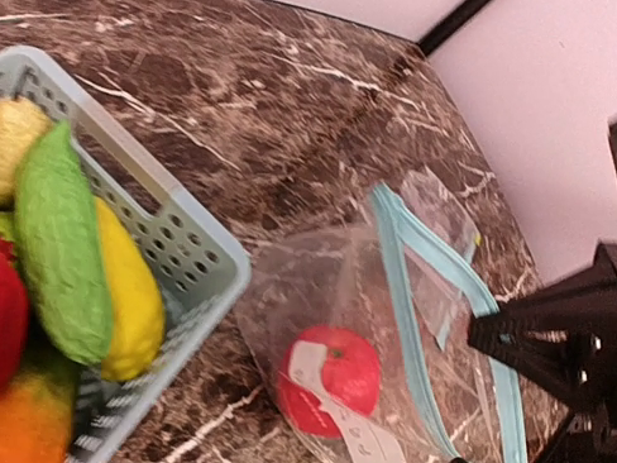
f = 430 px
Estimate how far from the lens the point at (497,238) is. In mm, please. About 619 mm.
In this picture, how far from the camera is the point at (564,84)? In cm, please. About 65.7 cm.
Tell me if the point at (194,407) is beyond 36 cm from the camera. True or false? False.
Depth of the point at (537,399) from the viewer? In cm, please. About 51.7 cm.
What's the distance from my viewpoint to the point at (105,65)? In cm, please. About 34.7 cm.
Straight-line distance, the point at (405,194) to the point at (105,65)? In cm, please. About 33.6 cm.
